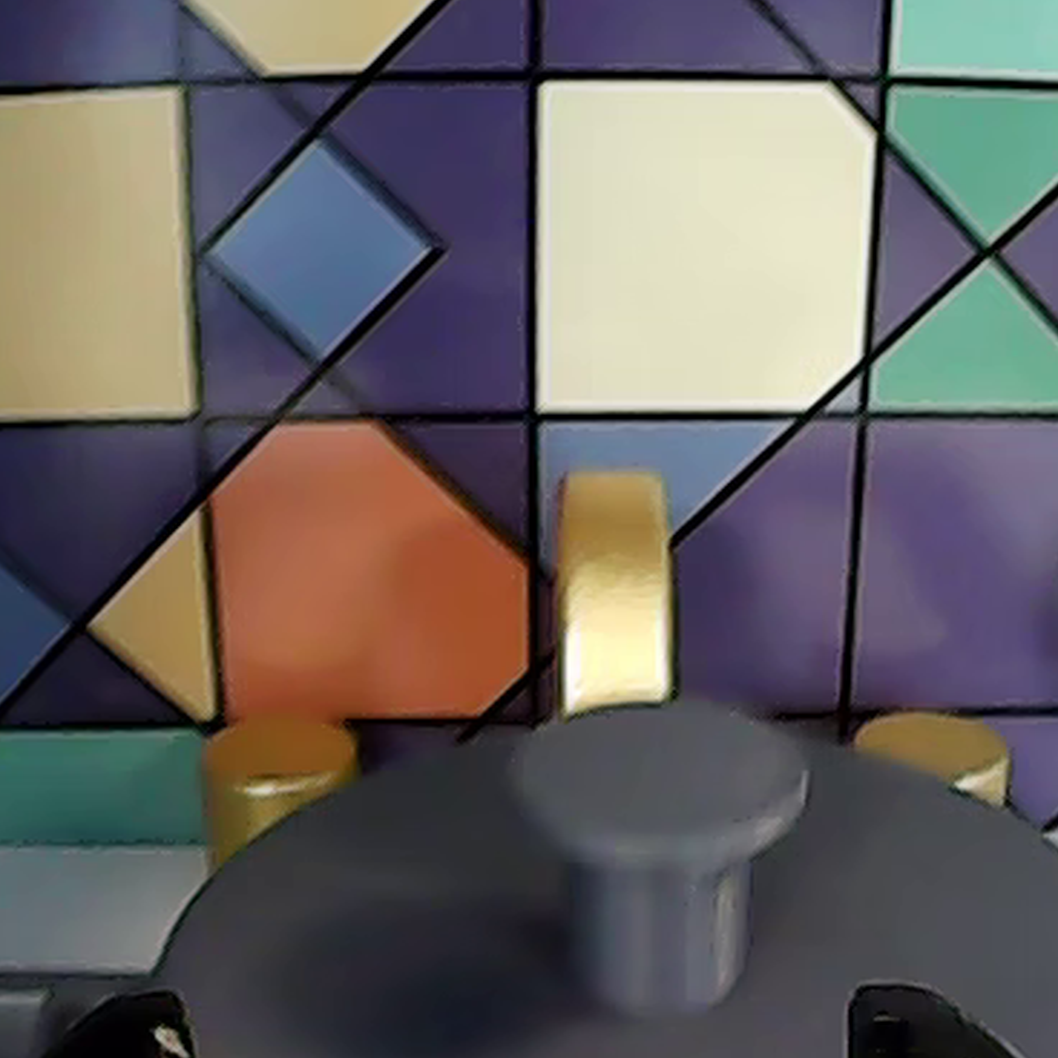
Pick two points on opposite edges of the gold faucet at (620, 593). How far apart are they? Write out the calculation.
Physical span ≈ 1.7 cm
Edge pixels: (553, 593), (671, 593)
Span in pixels = 671 - 553 = 118 px
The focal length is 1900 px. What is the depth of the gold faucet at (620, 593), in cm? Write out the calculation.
Distance = focal length * physical span / span in pixels = 1900 * 1.7 / 118 = 27.4 cm
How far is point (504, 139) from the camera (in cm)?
31.5
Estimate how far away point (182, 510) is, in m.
0.341
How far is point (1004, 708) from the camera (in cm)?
36.8
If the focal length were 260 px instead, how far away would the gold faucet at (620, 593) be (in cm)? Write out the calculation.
Distance = focal length * physical span / span in pixels = 260 * 1.7 / 118 = 3.7 cm
